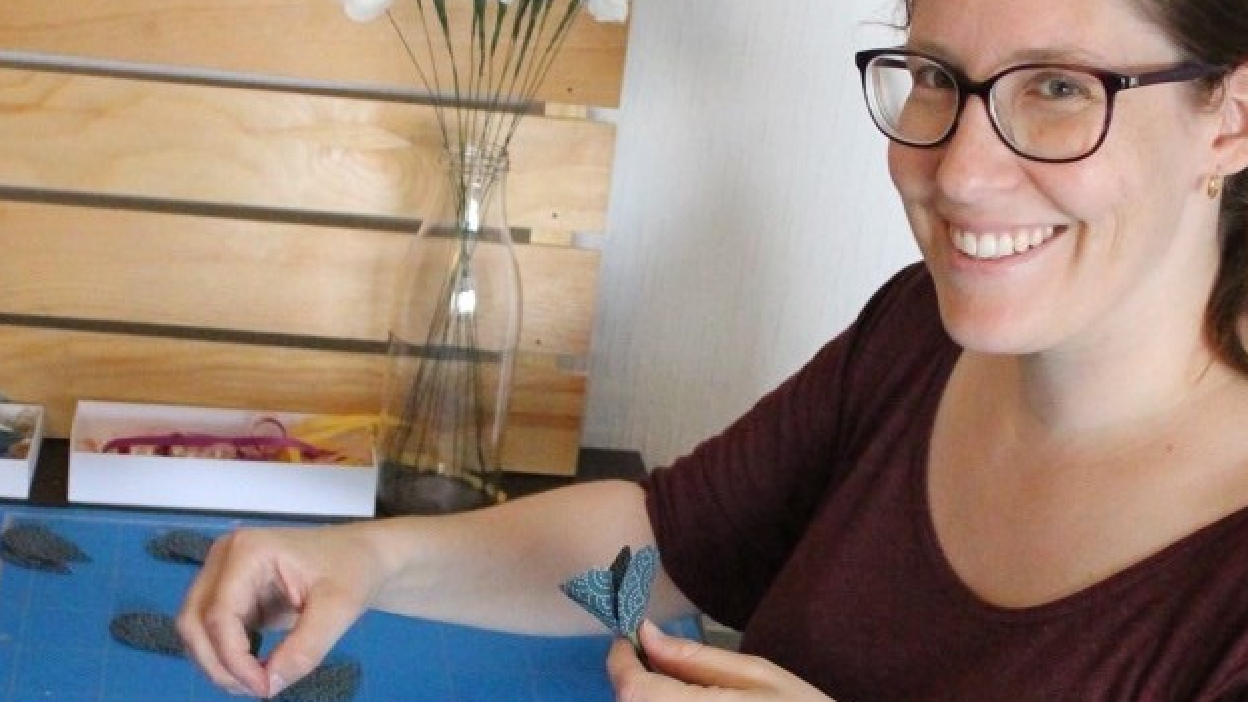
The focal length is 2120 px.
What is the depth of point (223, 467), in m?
1.782
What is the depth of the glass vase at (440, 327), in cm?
189.8
